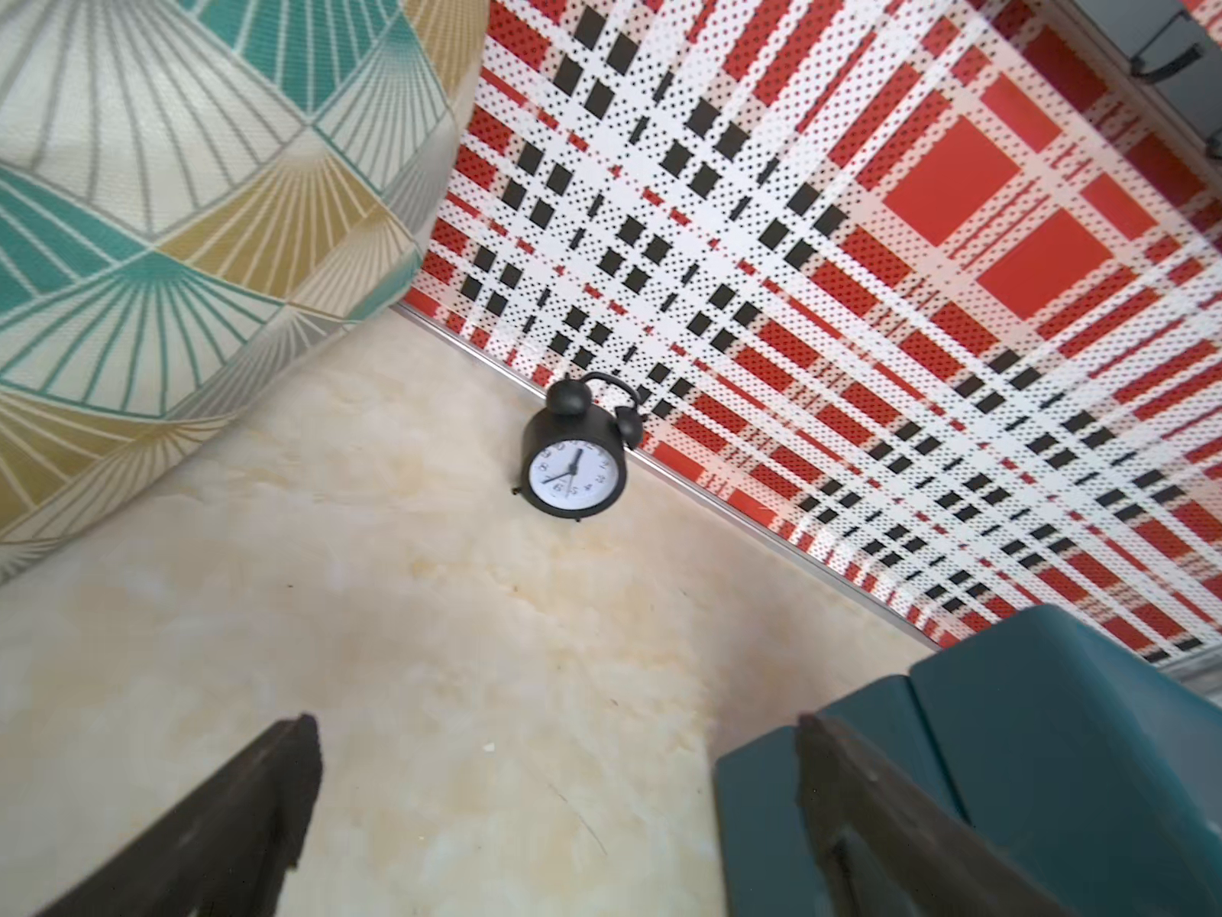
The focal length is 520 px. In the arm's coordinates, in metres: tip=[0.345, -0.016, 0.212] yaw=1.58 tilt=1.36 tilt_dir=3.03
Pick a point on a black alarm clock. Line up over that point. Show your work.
Black alarm clock: at (573, 468)
Where the gripper would land: below the picture
Offset right in the picture ≈ 0.103 m
Offset up in the picture ≈ 0.269 m
Picture right, in the arm's axes = (cos(yaw), sin(yaw)) = (cos(1.58), sin(1.58)) = (-0.009, 1.000)
Picture up, in the arm's axes = (-sin(yaw), cos(yaw)) = (-1.000, -0.009)
Move = offset right × picture right + offset up × picture up = 0.103 × (-0.009, 1.000) + 0.269 × (-1.000, -0.009) = (-0.270, 0.101) m
Target = tip + move = (0.345, -0.016) + (-0.270, 0.101) = (0.075, 0.085) m
Distance to move = √((-0.270)² + 0.101²) = 0.288 m
Lined up to begin with (within 0.02 m)? 0.288 ≥ 0.02, so no
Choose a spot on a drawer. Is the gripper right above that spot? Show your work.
Drawer: at (1001, 754)
Where the gripper would land: below the picture
Offset right in the picture ≈ 0.224 m
Offset up in the picture ≈ 0.047 m
Picture right, in the arm's axes = (cos(yaw), sin(yaw)) = (cos(1.58), sin(1.58)) = (-0.009, 1.000)
Picture up, in the arm's axes = (-sin(yaw), cos(yaw)) = (-1.000, -0.009)
Move = offset right × picture right + offset up × picture up = 0.224 × (-0.009, 1.000) + 0.047 × (-1.000, -0.009) = (-0.049, 0.224) m
Target = tip + move = (0.345, -0.016) + (-0.049, 0.224) = (0.296, 0.208) m
Distance to move = √((-0.049)² + 0.224²) = 0.229 m
Lined up (within 0.02 m)? 0.229 ≥ 0.02, so no
